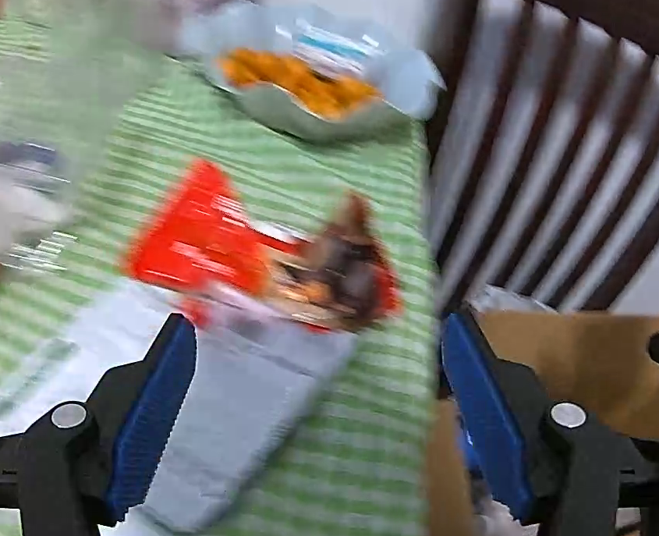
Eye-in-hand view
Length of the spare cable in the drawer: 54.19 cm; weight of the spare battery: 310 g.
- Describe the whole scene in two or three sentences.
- A table covered with a green and white checked cloth holds a shiny red packet, a grey plastic bag and a pale wavy-edged bowl with orange things in it. To the right are a dark slatted piece of furniture and an open cardboard box. Two black gripper fingers with blue pads reach in from the bottom of the view.
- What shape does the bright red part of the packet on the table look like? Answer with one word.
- Triangle
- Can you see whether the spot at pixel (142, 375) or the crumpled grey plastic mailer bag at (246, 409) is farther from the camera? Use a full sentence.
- Between the crumpled grey plastic mailer bag at (246, 409) and the spot at pixel (142, 375), the one that lies farther from the camera is the crumpled grey plastic mailer bag at (246, 409).
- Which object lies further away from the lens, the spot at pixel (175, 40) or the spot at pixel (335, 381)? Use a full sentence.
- Between the spot at pixel (335, 381) and the spot at pixel (175, 40), the one that lies farther from the camera is the spot at pixel (175, 40).
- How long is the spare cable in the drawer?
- 54.19 cm
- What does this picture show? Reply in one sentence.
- A gripper with two blue-padded fingers is over a table with a checked cloth, where a red packet, a grey plastic bag and a bowl of orange items are lying.
